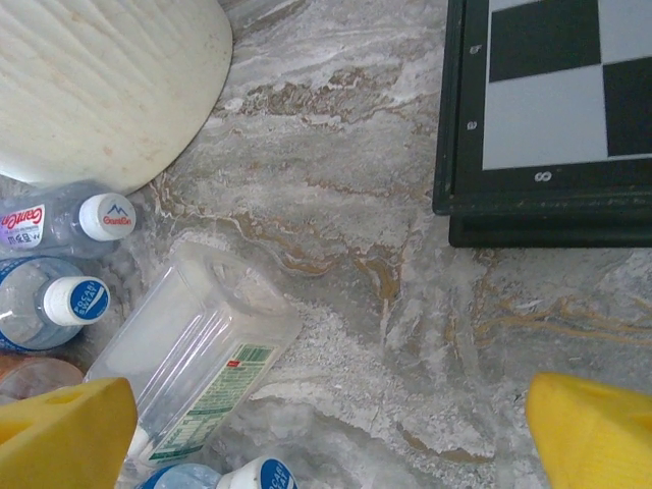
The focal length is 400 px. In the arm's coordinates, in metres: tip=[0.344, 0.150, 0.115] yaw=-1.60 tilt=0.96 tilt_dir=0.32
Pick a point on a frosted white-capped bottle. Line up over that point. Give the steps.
Frosted white-capped bottle: at (211, 326)
Spot straight below the gripper: (430, 408)
Gap right in the image ≈ -0.071 m
Gap up in the image ≈ 0.032 m
Image right, in the arm's axes = (cos(yaw), sin(yaw)) = (cos(-1.60), sin(-1.60)) = (-0.029, -1.000)
Image up, in the arm's axes = (-sin(yaw), cos(yaw)) = (1.000, -0.029)
Move = gap right × image right + gap up × image up = -0.071 × (-0.029, -1.000) + 0.032 × (1.000, -0.029) = (0.034, 0.070) m
Goal = tip + move = (0.344, 0.150) + (0.034, 0.070) = (0.378, 0.220) m
Distance to move = √(0.034² + 0.070²) = 0.078 m
Lined up already (within 0.02 m)? 0.078 ≥ 0.02, so no
